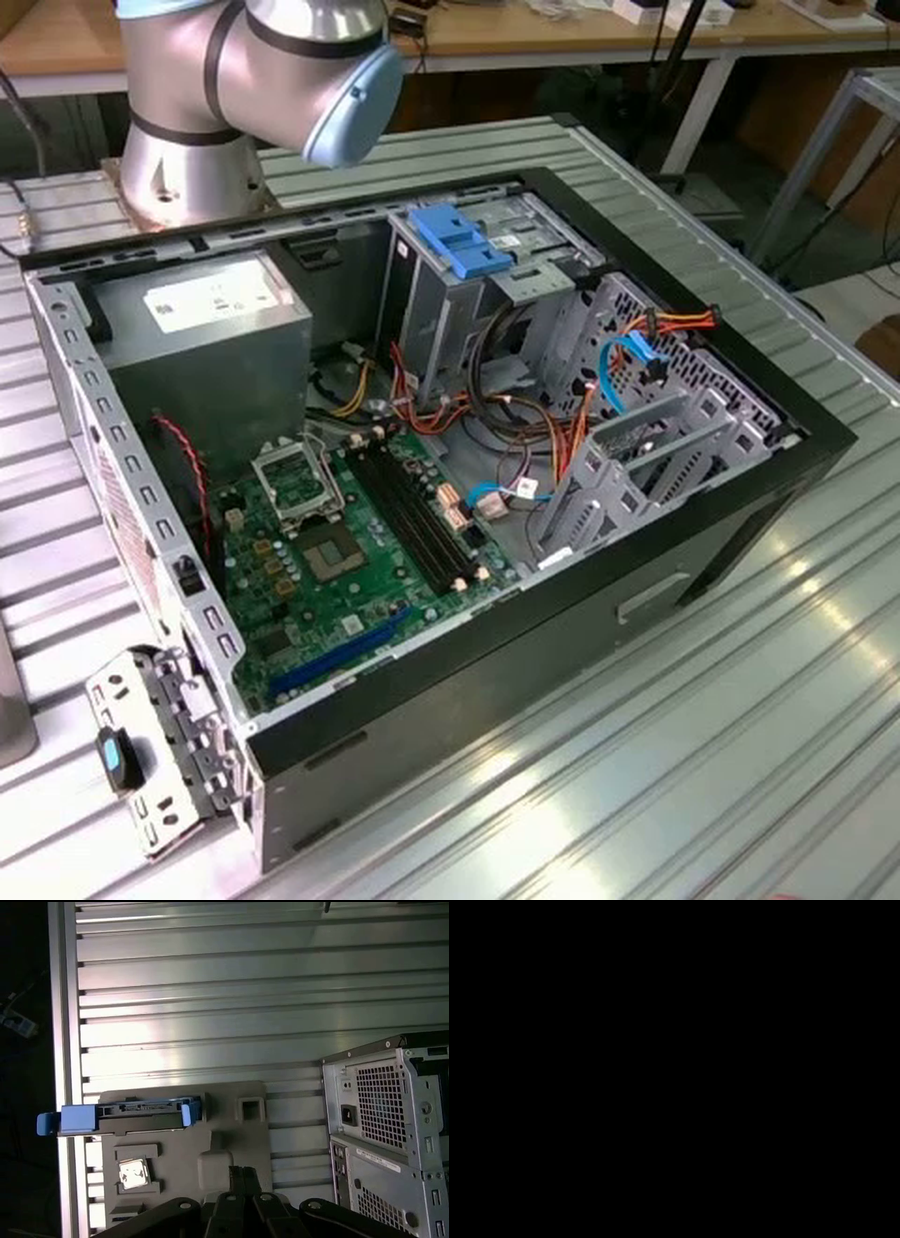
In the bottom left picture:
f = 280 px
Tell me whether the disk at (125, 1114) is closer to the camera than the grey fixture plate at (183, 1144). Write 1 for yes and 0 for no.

1

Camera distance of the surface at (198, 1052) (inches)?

14.8 in.

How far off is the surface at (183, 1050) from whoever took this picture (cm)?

37.4 cm.

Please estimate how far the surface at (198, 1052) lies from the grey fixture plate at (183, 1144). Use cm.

12.1 cm.

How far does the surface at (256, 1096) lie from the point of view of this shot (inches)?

14.5 in.

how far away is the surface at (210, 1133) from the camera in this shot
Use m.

0.361 m.

